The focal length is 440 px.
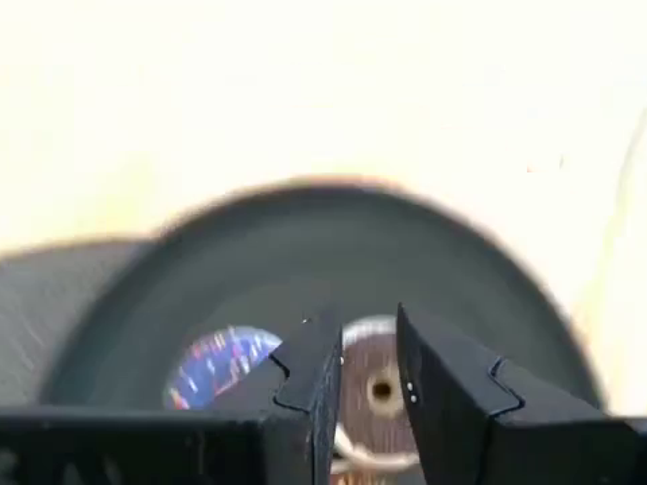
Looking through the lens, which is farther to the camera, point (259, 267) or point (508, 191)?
point (508, 191)

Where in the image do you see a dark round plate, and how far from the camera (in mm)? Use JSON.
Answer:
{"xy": [473, 288], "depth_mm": 183}

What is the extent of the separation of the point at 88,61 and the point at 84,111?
0.088 feet

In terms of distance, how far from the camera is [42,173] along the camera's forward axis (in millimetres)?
185

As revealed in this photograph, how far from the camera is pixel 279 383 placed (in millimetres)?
65

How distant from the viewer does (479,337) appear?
0.602 feet

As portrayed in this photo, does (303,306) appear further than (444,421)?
Yes

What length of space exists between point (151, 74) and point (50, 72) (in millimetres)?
45

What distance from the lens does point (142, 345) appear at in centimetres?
15.7

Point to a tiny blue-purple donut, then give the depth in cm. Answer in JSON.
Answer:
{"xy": [219, 371], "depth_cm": 15.5}

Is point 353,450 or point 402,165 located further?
point 402,165

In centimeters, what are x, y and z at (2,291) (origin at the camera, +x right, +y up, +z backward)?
(-12.6, -1.9, -16.7)

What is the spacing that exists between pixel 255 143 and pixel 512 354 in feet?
0.48

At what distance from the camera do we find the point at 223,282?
17.3 cm

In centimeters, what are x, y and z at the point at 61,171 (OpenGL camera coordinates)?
(-11.4, 3.1, -18.7)

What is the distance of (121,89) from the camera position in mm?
202

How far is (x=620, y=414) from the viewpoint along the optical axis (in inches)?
7.96

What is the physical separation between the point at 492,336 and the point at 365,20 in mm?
176

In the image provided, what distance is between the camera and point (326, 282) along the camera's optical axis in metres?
0.18
